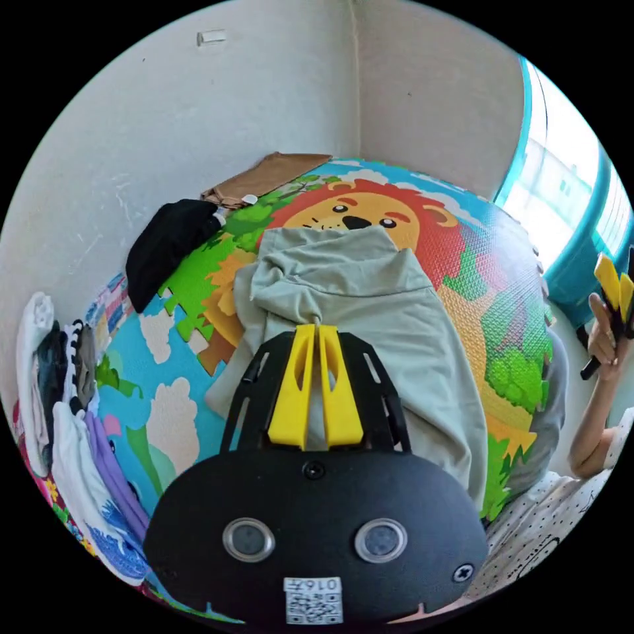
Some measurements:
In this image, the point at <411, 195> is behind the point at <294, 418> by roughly 14.6 inches.
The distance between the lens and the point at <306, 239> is 12.7 inches.
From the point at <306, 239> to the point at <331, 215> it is 5.6 inches.
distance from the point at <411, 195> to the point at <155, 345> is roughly 29.7 inches
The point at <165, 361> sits 10.7 inches from the camera.
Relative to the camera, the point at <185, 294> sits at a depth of 13.4 inches.
